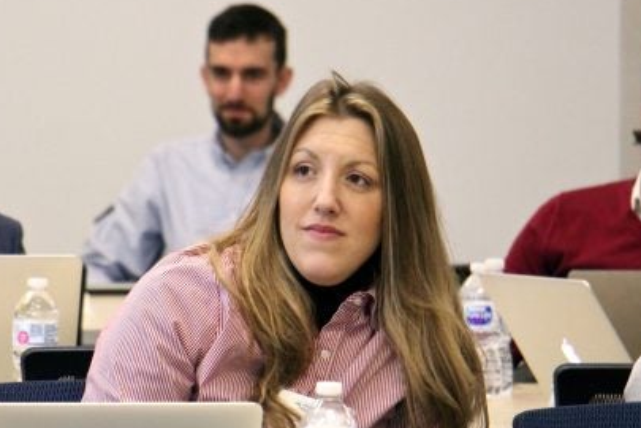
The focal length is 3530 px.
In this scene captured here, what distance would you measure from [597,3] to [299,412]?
8.92 meters

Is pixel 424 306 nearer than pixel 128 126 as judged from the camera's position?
Yes

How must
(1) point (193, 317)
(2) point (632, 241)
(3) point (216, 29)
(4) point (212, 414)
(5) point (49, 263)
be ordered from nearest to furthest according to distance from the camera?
(4) point (212, 414)
(1) point (193, 317)
(5) point (49, 263)
(2) point (632, 241)
(3) point (216, 29)

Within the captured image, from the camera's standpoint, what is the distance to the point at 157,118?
12.8m

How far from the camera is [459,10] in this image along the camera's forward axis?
13.4 meters

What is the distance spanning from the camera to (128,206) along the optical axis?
39.5 feet

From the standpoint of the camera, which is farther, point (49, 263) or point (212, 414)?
point (49, 263)

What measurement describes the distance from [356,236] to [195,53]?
25.7 ft

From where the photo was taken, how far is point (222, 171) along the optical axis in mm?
12104

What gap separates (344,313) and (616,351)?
1543 mm

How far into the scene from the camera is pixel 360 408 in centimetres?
497

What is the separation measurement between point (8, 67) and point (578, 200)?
4.02 m

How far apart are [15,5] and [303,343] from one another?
25.5ft

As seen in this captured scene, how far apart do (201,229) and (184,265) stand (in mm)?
7077

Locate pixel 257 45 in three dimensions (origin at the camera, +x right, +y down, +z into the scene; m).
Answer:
(-0.21, -0.57, 11.92)

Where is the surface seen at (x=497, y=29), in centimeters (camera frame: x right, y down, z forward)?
(68, -70, 1346)

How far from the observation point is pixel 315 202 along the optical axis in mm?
4993

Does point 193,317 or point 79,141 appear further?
point 79,141

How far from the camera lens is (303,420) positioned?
188 inches

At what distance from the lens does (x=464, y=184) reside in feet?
43.9

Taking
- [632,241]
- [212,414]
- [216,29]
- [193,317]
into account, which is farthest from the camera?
[216,29]

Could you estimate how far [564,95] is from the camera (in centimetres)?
1359

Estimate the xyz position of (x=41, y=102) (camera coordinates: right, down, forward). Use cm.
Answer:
(-100, -40, 1262)
